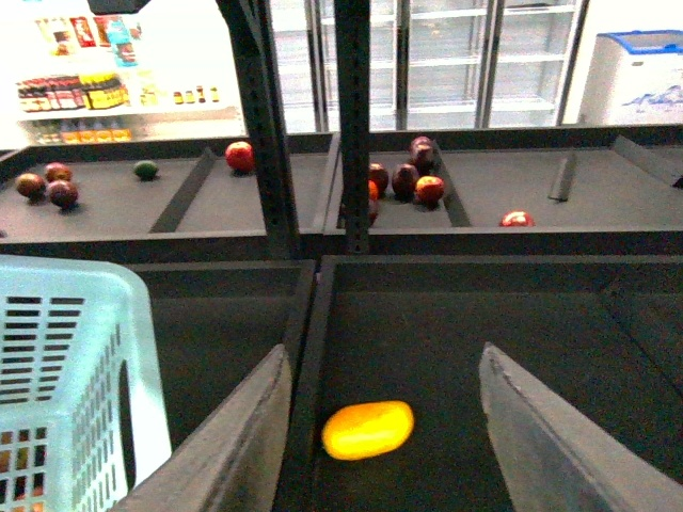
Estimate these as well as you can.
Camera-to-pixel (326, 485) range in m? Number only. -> 0.498
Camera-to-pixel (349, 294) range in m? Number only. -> 0.812
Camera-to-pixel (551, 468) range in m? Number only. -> 0.071
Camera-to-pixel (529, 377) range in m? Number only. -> 0.081
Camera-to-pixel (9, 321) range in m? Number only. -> 0.338
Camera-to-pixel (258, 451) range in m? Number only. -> 0.075
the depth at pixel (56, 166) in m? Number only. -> 1.308
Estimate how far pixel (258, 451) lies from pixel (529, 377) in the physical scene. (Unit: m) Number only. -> 0.053
